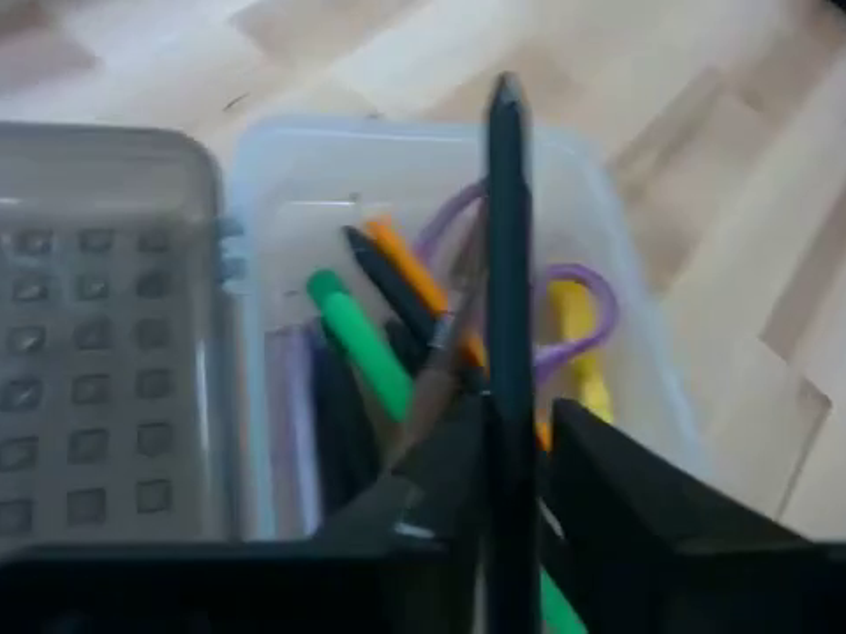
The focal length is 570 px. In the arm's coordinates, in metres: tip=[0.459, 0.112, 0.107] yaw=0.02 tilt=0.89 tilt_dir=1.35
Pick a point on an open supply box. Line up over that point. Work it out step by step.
Open supply box: pixel (638, 353)
Going straight down, the gripper lands at: (421, 509)
Offset right in the image ≈ 0.085 m
Offset up in the image ≈ 0.065 m
Image right, in the arm's axes = (cos(yaw), sin(yaw)) = (cos(0.02), sin(0.02)) = (1.000, 0.020)
Image up, in the arm's axes = (-sin(yaw), cos(yaw)) = (-0.020, 1.000)
Move = offset right * image right + offset up * image up = 0.085 * (1.000, 0.020) + 0.065 * (-0.020, 1.000) = (0.084, 0.067) m
Target = tip + move = (0.459, 0.112) + (0.084, 0.067) = (0.543, 0.179) m
Distance to move = sqrt(0.084^2 + 0.067^2) = 0.107 m
Lined up to begin with (within 0.02 m)? 0.107 >= 0.02, so no
